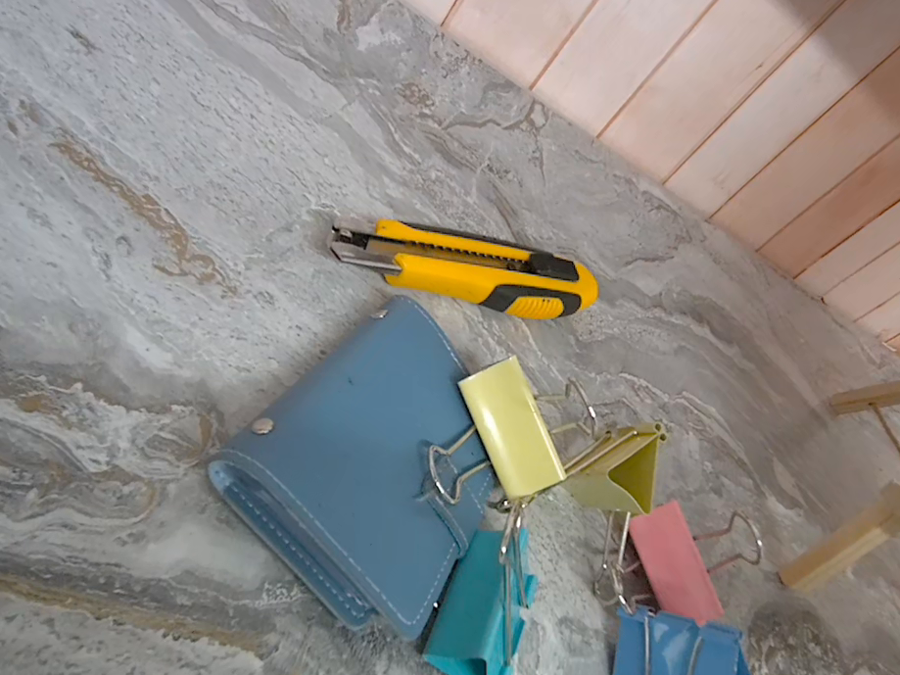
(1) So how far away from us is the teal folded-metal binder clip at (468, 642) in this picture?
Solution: 21.3 centimeters
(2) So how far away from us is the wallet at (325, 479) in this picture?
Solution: 20.1 centimeters
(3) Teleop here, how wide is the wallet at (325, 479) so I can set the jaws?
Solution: 8.6 centimeters
